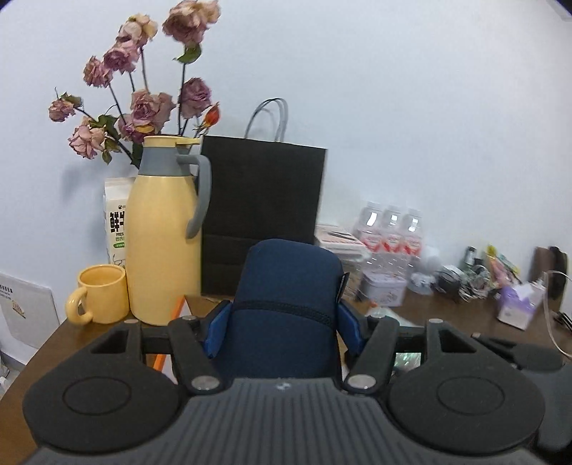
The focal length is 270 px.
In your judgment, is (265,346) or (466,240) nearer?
(265,346)

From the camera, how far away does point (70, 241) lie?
1.986 feet

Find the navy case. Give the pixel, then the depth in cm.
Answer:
[286,308], 13.5 cm

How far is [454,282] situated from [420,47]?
2.292 ft

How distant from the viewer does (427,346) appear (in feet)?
0.238

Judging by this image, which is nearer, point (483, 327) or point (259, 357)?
point (259, 357)

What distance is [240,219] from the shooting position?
21.13 inches

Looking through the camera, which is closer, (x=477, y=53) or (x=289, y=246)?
(x=289, y=246)

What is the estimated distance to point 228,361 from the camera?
11.8 cm

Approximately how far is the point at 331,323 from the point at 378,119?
628 millimetres

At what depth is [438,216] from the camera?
0.697 m

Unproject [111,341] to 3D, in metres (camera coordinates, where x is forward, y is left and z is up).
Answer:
(0.076, 0.063, -0.037)

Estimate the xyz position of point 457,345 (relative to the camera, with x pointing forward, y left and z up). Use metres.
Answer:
(0.075, -0.061, -0.038)

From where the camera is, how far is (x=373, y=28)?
528 millimetres

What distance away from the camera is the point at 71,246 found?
60.9 cm

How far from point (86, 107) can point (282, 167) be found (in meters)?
0.579

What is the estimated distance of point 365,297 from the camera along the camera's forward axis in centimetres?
59.7

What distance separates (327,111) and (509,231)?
81.2cm
